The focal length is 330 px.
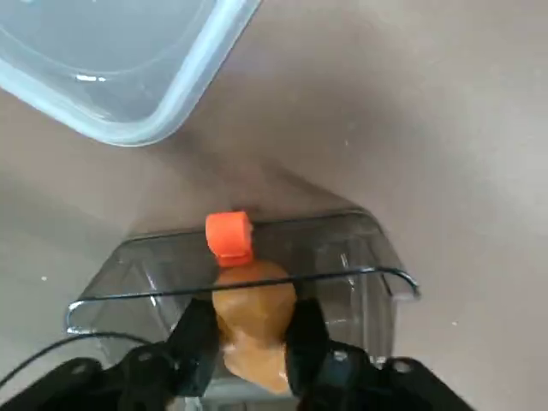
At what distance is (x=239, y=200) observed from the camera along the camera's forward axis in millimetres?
148

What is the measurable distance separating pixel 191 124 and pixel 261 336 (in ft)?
0.285

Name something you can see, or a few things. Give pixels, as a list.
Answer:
- clear drawer (332, 249)

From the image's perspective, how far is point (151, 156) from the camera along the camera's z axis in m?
0.138

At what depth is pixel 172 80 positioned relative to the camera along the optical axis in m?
0.121

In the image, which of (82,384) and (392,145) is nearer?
(82,384)

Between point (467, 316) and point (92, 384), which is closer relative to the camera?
point (92, 384)

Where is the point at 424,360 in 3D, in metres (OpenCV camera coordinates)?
(0.092, 0.094, 0.205)

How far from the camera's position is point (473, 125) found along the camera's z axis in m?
0.128

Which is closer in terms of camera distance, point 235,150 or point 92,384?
point 92,384

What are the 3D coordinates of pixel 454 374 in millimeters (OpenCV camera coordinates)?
(115, 107, 212)

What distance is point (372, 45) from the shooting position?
11.4 cm

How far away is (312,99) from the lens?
0.124 m

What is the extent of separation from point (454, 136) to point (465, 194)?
0.029 meters

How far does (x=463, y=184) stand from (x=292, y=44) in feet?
0.303

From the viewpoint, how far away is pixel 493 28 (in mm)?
111

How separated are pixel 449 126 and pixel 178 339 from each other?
12.8cm

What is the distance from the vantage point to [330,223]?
0.151 m
